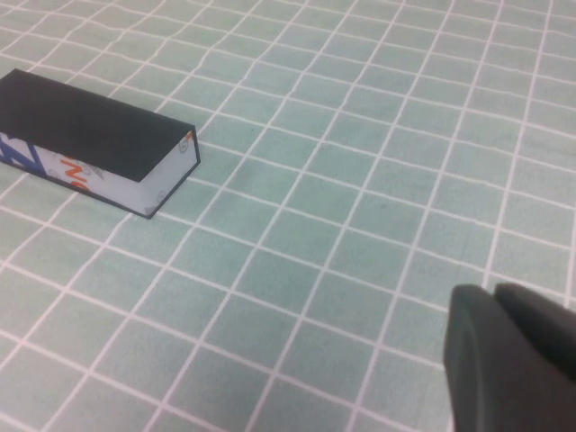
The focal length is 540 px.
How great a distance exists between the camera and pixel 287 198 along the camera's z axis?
42.2 centimetres

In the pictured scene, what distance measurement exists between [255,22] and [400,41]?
0.523 ft

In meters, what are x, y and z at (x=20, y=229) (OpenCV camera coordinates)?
(-0.193, 0.002, 0.399)

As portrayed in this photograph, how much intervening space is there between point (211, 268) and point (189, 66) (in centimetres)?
25.9

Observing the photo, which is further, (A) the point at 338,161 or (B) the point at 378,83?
(B) the point at 378,83

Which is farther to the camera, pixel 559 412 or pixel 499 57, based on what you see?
pixel 499 57

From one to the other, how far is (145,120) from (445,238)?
0.788 ft

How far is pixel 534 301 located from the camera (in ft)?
0.342

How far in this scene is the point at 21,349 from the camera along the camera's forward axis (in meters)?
0.334

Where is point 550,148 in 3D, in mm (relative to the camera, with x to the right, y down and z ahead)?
(220, -66, 459)

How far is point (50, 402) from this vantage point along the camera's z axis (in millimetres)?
312

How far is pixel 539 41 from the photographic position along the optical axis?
570 mm

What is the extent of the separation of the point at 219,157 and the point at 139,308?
0.155 meters

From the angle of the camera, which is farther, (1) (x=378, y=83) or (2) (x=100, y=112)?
(1) (x=378, y=83)

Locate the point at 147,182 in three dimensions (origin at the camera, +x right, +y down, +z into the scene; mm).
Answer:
(-97, -32, 382)

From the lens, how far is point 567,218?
40.7cm

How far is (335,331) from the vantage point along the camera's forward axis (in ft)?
1.127

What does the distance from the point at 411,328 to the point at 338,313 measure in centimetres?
4.6

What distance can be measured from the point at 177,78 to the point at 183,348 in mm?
297

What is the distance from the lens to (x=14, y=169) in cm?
44.0

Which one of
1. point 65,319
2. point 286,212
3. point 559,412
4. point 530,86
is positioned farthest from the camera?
point 530,86

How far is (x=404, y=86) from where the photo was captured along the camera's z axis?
20.49 inches

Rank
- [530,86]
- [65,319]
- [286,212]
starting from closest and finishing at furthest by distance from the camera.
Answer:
1. [65,319]
2. [286,212]
3. [530,86]
